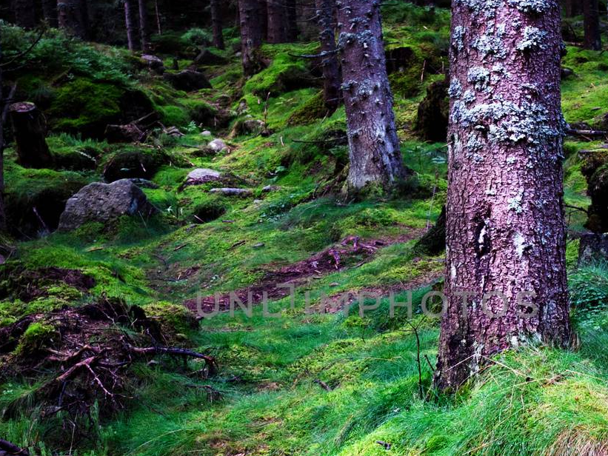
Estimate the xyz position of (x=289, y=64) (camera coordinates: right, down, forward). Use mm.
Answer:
(-351, -4344, 20167)

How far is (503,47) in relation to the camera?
12.0ft

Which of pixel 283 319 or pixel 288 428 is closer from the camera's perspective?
pixel 288 428

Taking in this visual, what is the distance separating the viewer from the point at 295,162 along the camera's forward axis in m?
13.9

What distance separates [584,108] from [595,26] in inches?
342

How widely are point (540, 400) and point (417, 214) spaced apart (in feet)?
22.8

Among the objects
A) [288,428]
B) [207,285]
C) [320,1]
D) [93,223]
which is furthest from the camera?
[320,1]

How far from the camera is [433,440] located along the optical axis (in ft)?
10.6

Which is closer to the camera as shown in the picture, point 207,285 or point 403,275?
point 403,275

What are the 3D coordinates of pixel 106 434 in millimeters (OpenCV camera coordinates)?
(-1285, 1350, 4771)

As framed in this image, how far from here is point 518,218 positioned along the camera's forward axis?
3.54 meters

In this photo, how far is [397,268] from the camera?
25.3ft

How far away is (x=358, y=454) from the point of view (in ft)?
11.5

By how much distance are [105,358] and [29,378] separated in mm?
537

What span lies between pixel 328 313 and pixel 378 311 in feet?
2.15

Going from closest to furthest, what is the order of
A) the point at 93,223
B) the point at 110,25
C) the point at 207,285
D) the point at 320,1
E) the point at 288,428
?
1. the point at 288,428
2. the point at 207,285
3. the point at 93,223
4. the point at 320,1
5. the point at 110,25

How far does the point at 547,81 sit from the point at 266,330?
4041 mm

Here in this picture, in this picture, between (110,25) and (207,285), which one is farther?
(110,25)

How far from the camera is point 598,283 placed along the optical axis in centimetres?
508

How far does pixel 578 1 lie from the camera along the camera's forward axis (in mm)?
26920

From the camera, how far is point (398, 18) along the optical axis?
70.7 feet

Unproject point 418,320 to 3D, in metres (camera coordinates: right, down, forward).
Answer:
(0.98, 0.78, 6.09)

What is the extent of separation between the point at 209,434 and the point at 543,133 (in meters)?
2.78
